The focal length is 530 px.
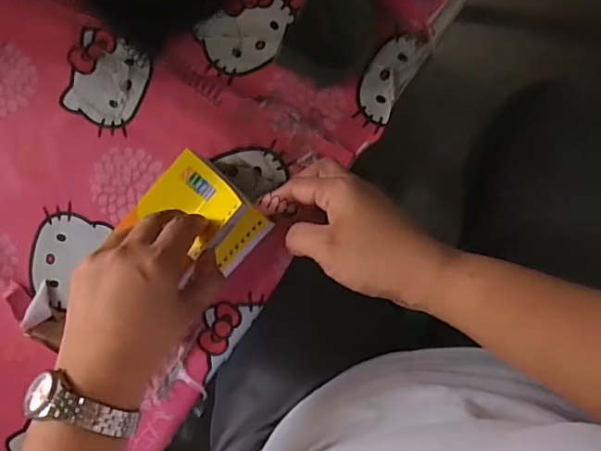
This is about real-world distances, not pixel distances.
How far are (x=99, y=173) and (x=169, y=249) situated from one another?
156 mm

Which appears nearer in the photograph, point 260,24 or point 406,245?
point 406,245

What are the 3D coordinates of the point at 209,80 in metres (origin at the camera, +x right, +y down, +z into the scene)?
(-0.076, -0.121, 0.439)

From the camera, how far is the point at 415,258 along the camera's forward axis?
0.323m

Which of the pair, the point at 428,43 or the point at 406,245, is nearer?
the point at 406,245

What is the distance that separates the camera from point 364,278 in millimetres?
334

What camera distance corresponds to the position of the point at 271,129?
438 millimetres

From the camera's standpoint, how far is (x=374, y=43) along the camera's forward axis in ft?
1.422

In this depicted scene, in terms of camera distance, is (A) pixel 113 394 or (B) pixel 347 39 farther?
(B) pixel 347 39

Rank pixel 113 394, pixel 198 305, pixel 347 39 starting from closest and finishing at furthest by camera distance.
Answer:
1. pixel 113 394
2. pixel 198 305
3. pixel 347 39

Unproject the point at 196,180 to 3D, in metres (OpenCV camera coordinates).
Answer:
(-0.080, -0.035, 0.409)

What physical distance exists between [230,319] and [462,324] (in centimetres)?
19.2

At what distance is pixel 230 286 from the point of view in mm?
435

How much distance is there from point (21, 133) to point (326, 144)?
0.859ft

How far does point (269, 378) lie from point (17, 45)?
1.168ft

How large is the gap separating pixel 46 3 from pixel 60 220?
186 millimetres

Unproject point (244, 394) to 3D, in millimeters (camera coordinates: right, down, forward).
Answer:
(-47, 140, 442)

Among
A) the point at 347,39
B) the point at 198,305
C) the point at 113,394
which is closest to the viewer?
the point at 113,394

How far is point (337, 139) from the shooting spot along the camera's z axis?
0.434m

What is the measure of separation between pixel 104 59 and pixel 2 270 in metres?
0.199

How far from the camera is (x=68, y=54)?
1.462ft

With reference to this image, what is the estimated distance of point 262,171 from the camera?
17.29 inches

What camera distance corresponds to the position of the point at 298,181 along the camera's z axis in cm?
37.5
